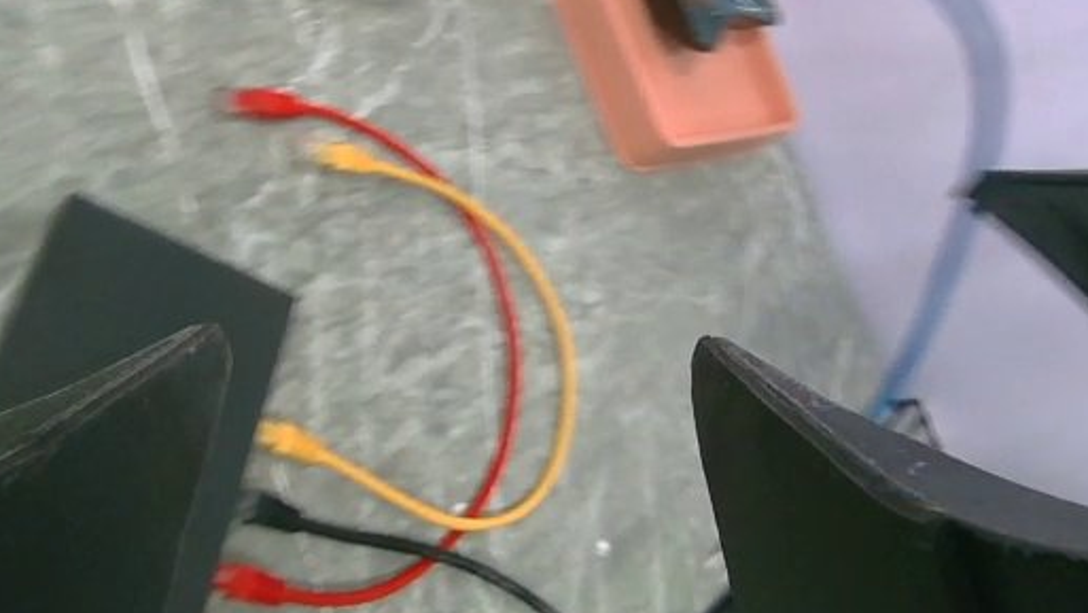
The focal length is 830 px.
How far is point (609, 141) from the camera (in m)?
0.59
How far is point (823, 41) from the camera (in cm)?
79.1
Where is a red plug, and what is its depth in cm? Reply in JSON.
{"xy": [257, 102], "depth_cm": 38.9}
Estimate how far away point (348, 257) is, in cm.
41.2
